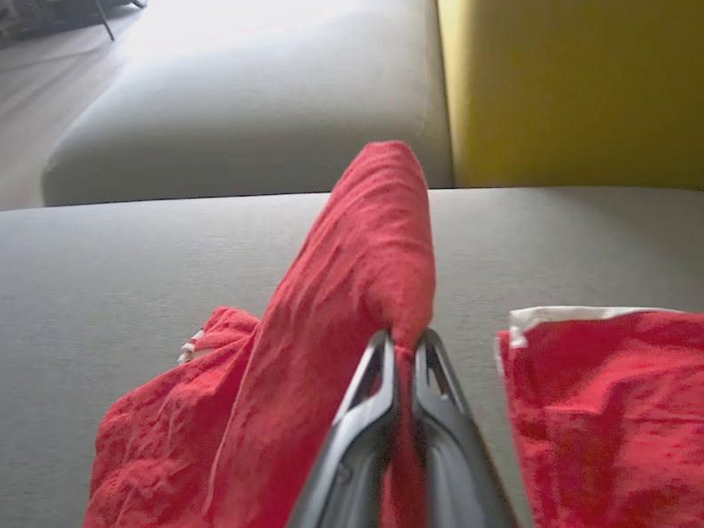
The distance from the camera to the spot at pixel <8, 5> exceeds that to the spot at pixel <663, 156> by 2183 millimetres.
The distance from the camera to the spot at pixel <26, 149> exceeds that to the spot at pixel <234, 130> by 927 millimetres.
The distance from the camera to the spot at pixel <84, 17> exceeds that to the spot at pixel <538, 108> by 2093 millimetres.
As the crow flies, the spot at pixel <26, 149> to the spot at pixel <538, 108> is 1639 millimetres.
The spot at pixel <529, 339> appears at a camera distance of 227 millimetres.
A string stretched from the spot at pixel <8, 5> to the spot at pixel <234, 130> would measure 2955 millimetres.
